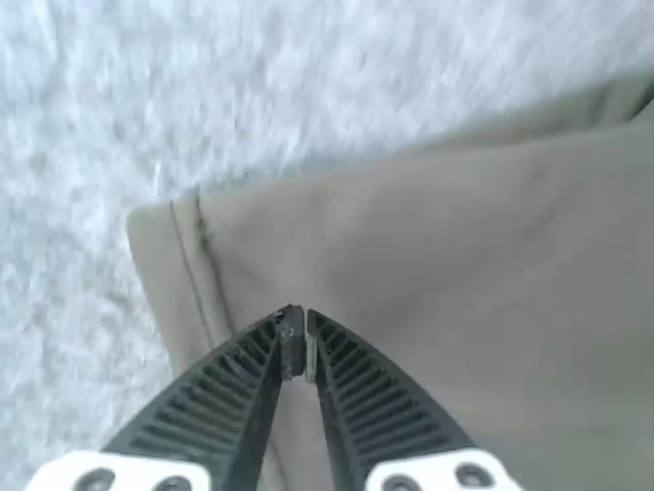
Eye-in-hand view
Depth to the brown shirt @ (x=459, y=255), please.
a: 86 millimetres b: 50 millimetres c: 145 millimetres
c: 145 millimetres
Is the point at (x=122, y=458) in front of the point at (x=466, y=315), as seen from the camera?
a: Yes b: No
a: Yes
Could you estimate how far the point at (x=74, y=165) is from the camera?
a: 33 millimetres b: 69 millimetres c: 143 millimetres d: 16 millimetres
c: 143 millimetres
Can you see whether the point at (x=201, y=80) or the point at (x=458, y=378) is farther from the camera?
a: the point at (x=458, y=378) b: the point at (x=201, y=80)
a: the point at (x=458, y=378)
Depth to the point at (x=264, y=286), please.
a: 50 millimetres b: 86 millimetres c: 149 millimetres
c: 149 millimetres
